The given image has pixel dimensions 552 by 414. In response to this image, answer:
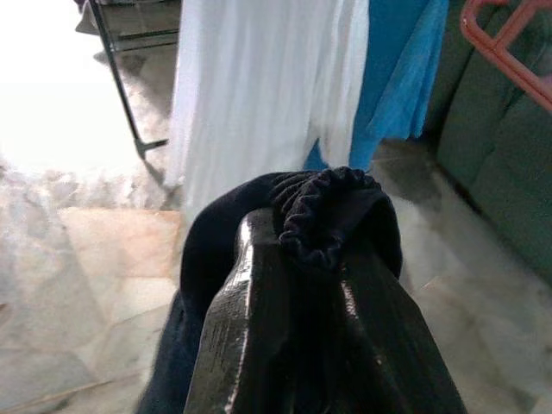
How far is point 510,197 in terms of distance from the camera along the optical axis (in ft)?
2.844

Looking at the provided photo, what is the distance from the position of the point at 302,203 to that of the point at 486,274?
101.6cm

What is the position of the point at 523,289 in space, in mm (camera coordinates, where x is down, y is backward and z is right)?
(214, -892, 637)

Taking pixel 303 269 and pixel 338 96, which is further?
pixel 338 96

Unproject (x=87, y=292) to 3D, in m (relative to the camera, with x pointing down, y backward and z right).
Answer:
(0.202, -0.814, -0.447)

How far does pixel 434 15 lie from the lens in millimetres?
534

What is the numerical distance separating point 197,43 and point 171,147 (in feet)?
0.968

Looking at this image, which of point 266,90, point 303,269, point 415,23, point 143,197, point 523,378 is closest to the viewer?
point 303,269

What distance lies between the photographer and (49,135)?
1.137 metres

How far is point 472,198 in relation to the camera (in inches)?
40.79

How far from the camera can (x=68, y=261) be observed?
0.860 m

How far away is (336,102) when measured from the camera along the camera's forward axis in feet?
2.013

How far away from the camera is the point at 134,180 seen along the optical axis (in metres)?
1.036

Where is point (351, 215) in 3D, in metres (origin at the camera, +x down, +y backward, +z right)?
(0.002, -0.071, 0.015)

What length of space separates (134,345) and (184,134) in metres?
0.476

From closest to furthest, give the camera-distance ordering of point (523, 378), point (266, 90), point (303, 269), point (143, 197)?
point (303, 269), point (266, 90), point (523, 378), point (143, 197)

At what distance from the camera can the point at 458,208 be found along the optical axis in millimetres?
1040

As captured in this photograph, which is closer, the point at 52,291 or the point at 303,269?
the point at 303,269

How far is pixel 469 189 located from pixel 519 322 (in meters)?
0.370

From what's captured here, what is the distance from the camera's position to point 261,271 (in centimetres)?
6.2

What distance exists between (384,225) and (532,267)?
1045 millimetres

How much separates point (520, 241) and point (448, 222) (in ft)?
0.592
